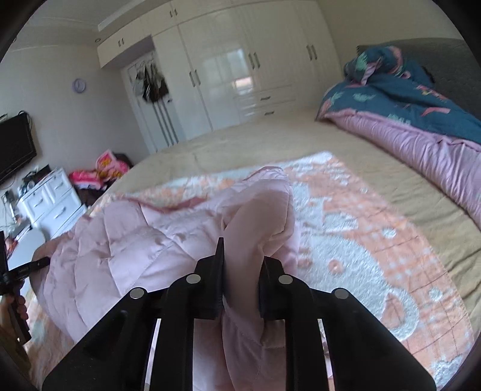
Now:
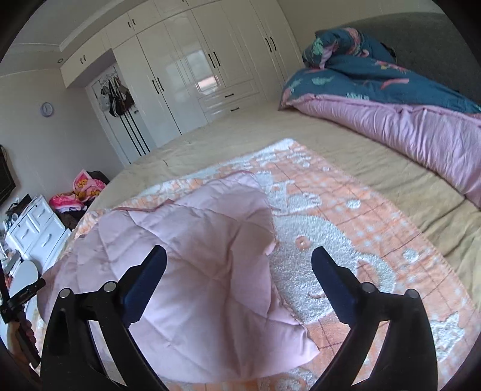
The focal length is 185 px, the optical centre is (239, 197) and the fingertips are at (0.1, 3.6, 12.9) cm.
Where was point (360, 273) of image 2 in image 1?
[389, 307]
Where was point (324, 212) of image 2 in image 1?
[360, 237]
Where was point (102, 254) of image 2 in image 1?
[104, 248]
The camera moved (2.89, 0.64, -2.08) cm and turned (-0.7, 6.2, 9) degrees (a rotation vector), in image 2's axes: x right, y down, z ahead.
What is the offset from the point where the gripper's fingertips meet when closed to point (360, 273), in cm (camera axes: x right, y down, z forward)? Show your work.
In image 1: (389, 307)
Lens distortion: too large to triangulate
Depth by eye ≈ 16.9 cm
Right of the camera ≈ 14.3 cm
Down from the camera ≈ 8.9 cm
Offset = (right, down, depth) - fingertips = (14.3, 8.9, 16.9) - (0.1, 3.6, 12.9) = (14.2, 5.3, 4.0) cm
Between the fingers? no
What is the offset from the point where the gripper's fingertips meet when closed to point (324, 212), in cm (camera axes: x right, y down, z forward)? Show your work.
In image 1: (360, 237)
Lens distortion: too large to triangulate
Depth by eye ≈ 27.4 cm
Right of the camera ≈ 13.6 cm
Down from the camera ≈ 2.5 cm
Offset = (right, down, depth) - fingertips = (13.6, 2.5, 27.4) - (0.1, 3.6, 12.9) = (13.5, -1.1, 14.5) cm
Between the fingers? no
